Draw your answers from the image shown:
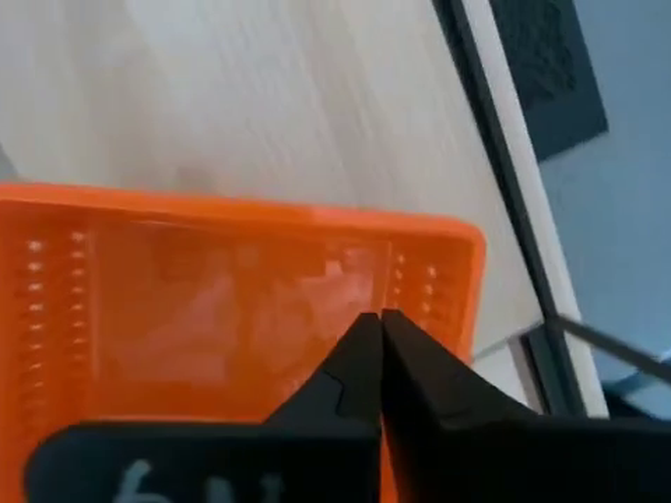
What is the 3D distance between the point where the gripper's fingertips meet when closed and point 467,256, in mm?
61

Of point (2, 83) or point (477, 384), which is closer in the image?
point (477, 384)

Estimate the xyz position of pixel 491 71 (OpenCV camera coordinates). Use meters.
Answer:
(0.082, -0.095, 0.235)

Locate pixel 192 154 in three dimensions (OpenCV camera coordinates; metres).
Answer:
(-0.062, -0.042, 0.194)

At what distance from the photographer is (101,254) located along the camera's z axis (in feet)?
0.603

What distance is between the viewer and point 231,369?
0.669 feet

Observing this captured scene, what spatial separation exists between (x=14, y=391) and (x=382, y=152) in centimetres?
16.9

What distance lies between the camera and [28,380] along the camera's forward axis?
0.497 ft

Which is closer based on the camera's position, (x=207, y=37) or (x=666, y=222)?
(x=207, y=37)

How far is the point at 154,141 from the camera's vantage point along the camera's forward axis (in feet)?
0.625

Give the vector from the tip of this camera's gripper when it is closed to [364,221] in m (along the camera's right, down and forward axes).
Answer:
(0.000, -0.029, 0.037)

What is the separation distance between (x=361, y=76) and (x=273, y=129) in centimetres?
4.6

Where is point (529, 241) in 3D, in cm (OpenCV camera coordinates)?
(10.8, -0.6, 25.0)

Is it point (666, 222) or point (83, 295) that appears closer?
point (83, 295)

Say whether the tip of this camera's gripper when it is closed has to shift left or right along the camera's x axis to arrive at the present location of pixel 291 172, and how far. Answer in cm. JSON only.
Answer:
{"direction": "left", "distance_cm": 3.0}

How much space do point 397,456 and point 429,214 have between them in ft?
0.500

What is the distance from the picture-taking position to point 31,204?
0.128 metres

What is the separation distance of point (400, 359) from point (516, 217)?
0.194 m

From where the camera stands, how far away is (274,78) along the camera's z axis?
7.66 inches

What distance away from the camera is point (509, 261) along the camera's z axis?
9.15 inches

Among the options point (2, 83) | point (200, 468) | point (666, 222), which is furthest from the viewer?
point (666, 222)

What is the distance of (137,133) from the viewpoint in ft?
0.621

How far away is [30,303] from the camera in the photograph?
0.493 ft

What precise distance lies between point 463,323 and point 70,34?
19.2 cm

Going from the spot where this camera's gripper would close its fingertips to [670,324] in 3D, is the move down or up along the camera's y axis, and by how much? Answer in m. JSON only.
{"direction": "down", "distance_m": 0.202}

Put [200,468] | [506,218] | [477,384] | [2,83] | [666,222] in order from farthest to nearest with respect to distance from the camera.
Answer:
[666,222] → [506,218] → [2,83] → [477,384] → [200,468]

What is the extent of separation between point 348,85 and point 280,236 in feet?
0.243
